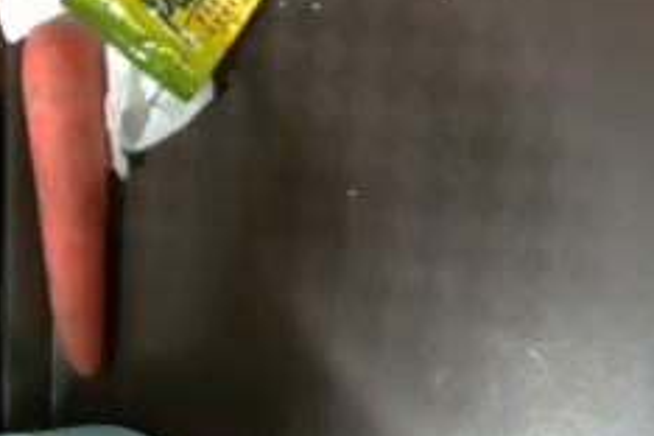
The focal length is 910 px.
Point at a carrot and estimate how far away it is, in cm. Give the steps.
Location: (62, 51)
Edge pixels: (59, 21), (81, 372)
Span in pixels = √((81 − 59)² + (372 − 21)²) = 352 px
Physical span ≈ 13.4 cm
Depth = focal length × physical span ÷ span in pixels = 910 × 13.4 ÷ 352 = 34.6 cm
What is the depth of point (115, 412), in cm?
36.5
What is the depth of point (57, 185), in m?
0.335
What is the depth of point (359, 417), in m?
0.319
